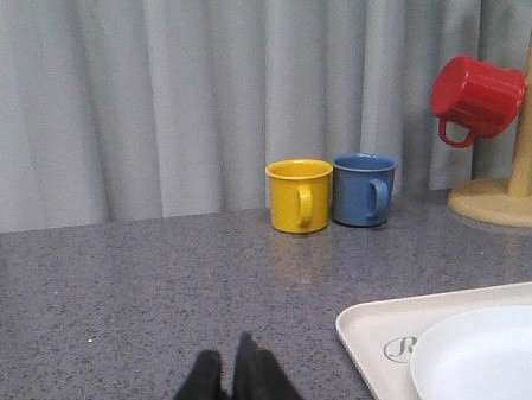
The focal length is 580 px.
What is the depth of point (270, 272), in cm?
57.2
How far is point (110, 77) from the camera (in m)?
0.673
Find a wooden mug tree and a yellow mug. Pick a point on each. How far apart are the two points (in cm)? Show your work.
Wooden mug tree: pixel (519, 201), depth ~ 68.4 cm
Yellow mug: pixel (301, 181), depth ~ 62.6 cm
Difference across the image ~ 26.1 cm
Depth difference = 68.4 - 62.6 = 5.8 cm
Distance = sqrt(difference across the image**2 + depth difference**2) = sqrt(26.1**2 + 5.8**2) = 26.7 cm
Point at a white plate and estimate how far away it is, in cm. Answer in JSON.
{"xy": [514, 382], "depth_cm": 38.7}
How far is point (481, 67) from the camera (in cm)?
61.3
